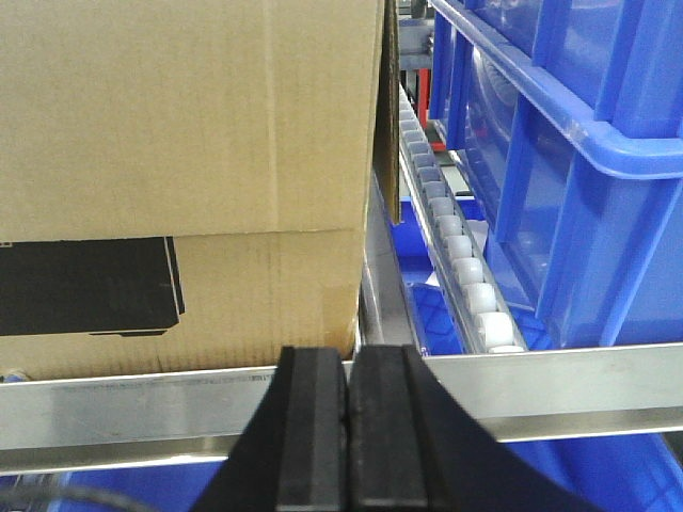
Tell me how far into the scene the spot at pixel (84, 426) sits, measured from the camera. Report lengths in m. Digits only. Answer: 0.339
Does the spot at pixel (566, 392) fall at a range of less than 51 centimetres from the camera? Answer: yes
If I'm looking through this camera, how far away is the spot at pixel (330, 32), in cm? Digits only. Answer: 21.4
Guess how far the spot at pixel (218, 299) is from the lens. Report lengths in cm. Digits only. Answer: 30.6
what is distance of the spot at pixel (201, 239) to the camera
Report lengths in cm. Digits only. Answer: 27.4
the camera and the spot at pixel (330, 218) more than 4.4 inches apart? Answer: yes
